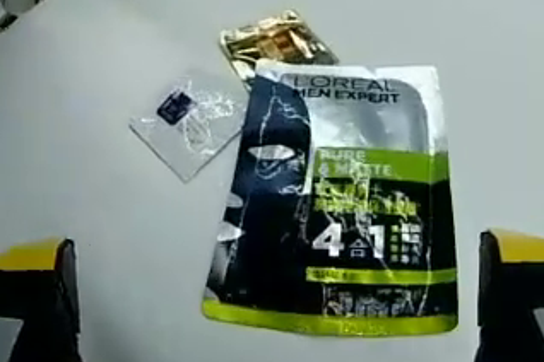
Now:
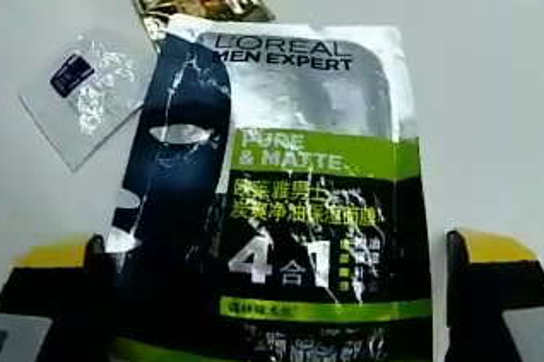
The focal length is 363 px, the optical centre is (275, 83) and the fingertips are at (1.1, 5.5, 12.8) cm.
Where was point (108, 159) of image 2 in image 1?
[216, 172]
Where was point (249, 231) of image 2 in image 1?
[327, 220]
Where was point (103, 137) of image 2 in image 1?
[210, 156]
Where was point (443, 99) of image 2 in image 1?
[475, 120]
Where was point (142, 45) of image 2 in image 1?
[234, 83]
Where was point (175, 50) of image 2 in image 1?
[263, 88]
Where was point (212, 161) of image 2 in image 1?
[299, 171]
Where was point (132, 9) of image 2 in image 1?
[220, 52]
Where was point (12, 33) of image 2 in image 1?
[110, 69]
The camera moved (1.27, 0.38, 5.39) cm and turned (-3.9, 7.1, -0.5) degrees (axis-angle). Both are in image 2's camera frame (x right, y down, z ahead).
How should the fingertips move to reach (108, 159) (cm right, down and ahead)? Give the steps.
Same point in image 1: (216, 172)
Lens distortion: too large to triangulate
Depth ~ 14.1 cm
Right of the camera ~ -7.1 cm
Down from the camera ~ 3.3 cm
Offset = (right, down, depth) - fingertips = (-7.1, 3.3, 14.1) - (1.1, 5.5, 12.8) = (-8.2, -2.2, 1.3) cm
Between the fingers? no
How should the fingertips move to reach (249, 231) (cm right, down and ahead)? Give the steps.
Same point in image 1: (327, 220)
Lens distortion: small
Without the rotation = (327, 220) rotated by (3.9, -7.1, 0.5) degrees = (280, 191)
Shift in y = 191 - 231 = -40 px
Pixels from centre = 191 - 83 = 108 px
Depth = (focal length * move down - pixels from centre * move ahead) / shift = (363 * 0.38 - 108 * 5.39) / (-40) = (137.94 - 582.12) / (-40) = -444.18 / (-40) = 11.1 cm
Right of the camera ~ -0.8 cm
Down from the camera ~ 4.8 cm
Offset = (right, down, depth) - fingertips = (-0.8, 4.8, 11.1) - (1.1, 5.5, 12.8) = (-1.9, -0.7, -1.7) cm
Between the fingers? yes
